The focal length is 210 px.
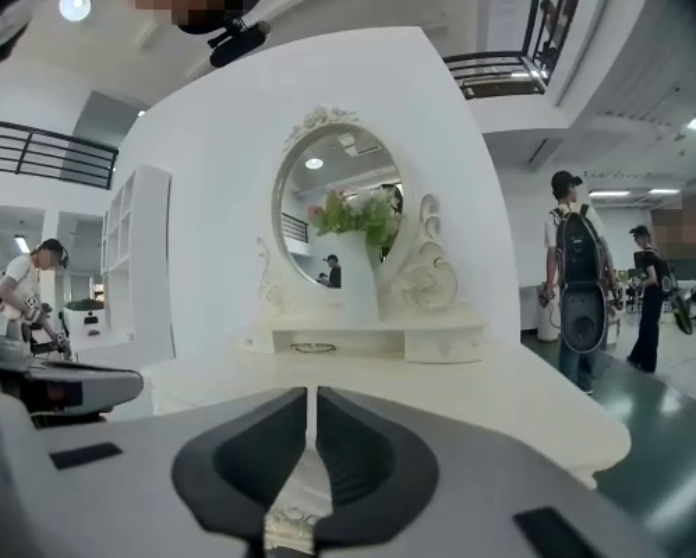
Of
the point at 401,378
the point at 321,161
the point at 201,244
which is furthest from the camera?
the point at 201,244

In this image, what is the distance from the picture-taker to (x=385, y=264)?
1.897ft

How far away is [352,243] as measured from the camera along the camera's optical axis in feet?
1.772

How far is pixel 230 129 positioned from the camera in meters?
0.846

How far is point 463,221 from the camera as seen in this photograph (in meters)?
0.537

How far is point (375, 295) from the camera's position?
0.528 meters

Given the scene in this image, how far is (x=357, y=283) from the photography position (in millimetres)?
534

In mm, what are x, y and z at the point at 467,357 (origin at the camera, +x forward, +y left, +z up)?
(403, -253, -159)

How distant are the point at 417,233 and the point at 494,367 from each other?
0.364 metres

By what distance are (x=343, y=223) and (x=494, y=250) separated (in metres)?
0.403

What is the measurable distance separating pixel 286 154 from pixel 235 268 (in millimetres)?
498

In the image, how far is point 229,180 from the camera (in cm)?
82.3

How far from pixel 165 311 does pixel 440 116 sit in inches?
64.49

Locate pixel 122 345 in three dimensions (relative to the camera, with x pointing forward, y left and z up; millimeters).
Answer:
(718, 1205, -356)

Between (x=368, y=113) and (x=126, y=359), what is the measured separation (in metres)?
1.619

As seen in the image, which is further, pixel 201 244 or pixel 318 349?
pixel 201 244

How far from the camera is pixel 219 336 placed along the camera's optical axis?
834 millimetres

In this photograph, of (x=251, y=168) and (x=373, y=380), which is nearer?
(x=373, y=380)

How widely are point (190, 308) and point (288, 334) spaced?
0.737 m

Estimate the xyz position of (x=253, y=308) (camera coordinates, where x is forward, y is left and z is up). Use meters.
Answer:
(0.753, 0.364, -0.116)

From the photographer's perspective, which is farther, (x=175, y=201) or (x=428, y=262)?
(x=175, y=201)

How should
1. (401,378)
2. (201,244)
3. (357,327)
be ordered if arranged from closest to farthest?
(401,378)
(357,327)
(201,244)

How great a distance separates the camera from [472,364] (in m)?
0.395
